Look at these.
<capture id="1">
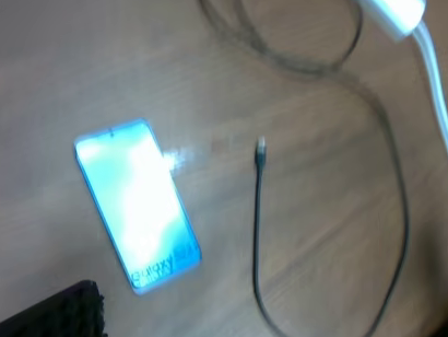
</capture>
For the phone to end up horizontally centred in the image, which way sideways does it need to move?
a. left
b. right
b

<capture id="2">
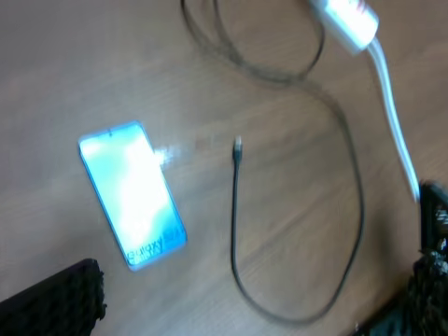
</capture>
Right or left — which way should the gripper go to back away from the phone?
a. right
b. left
a

